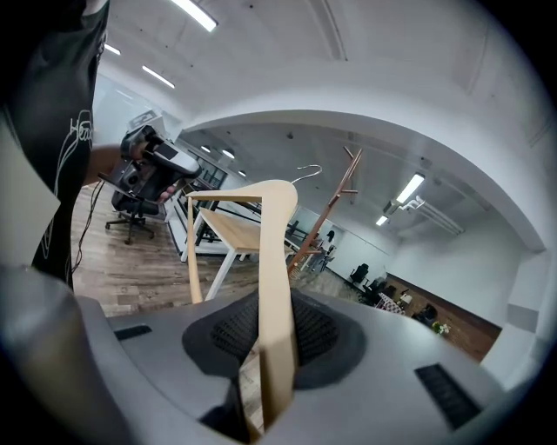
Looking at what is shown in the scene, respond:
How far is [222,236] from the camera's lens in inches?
40.91

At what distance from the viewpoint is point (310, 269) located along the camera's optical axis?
4.240 meters

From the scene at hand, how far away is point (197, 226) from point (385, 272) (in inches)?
245.32

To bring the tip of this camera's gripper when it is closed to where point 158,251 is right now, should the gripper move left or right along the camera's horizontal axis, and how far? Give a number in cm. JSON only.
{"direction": "left", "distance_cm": 148.7}

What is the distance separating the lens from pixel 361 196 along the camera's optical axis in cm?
437.1

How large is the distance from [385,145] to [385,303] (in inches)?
131.66

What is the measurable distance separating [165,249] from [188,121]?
479.0cm

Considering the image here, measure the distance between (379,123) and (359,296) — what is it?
17.477 feet

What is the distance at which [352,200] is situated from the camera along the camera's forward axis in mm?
4970

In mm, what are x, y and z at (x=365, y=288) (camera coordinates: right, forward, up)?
(3280, 4130, -2474)

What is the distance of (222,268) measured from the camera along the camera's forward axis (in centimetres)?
102.8

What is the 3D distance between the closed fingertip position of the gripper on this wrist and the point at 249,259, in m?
2.608

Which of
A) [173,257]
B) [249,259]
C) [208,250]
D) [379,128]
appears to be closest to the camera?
[379,128]

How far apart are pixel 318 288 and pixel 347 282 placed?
2.716 metres

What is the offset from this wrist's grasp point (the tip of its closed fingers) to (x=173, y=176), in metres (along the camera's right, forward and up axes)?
(-0.156, 0.058, 0.127)

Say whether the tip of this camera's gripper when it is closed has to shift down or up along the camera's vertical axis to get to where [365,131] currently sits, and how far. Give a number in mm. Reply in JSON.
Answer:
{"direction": "up", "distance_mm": 829}

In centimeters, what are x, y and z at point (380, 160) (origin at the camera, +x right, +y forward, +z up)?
(222.9, 229.2, 139.0)

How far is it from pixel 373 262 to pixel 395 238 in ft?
4.396

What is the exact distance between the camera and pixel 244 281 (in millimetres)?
1792

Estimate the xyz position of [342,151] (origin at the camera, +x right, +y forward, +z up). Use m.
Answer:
(1.578, 2.847, 1.795)

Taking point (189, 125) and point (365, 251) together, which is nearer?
point (189, 125)

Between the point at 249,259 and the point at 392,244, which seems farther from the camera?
the point at 392,244

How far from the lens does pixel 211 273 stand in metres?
1.578

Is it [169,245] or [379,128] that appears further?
[169,245]

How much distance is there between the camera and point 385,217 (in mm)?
3516

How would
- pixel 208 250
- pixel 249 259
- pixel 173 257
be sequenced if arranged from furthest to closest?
pixel 249 259 > pixel 208 250 > pixel 173 257

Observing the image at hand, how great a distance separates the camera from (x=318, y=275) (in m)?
4.076
